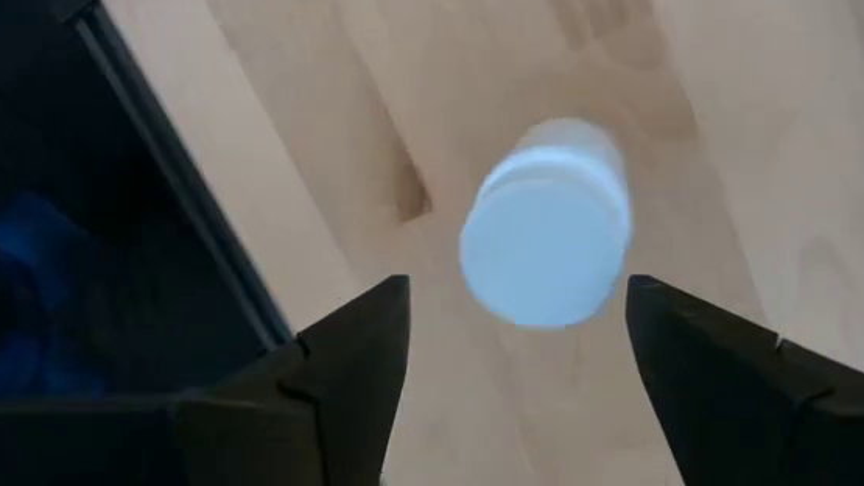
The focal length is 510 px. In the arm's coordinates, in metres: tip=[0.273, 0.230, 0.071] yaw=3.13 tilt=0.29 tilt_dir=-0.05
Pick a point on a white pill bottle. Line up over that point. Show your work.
White pill bottle: at (547, 229)
Going straight down, the gripper lands at: (516, 293)
Error right in the picture ≈ 0.005 m
Error up in the picture ≈ 0.015 m
Picture right, in the arm's axes = (cos(yaw), sin(yaw)) = (cos(3.13), sin(3.13)) = (-1.000, 0.012)
Picture up, in the arm's axes = (-sin(yaw), cos(yaw)) = (-0.012, -1.000)
Move = error right * picture right + error up * picture up = 0.005 * (-1.000, 0.012) + 0.015 * (-0.012, -1.000) = (-0.005, -0.015) m
New position = tip + move = (0.273, 0.230) + (-0.005, -0.015) = (0.268, 0.215) m
Length of the move = sqrt((-0.005)^2 + (-0.015)^2) = 0.016 m
Lined up already (within 0.02 m)? 0.016 < 0.02, so yes
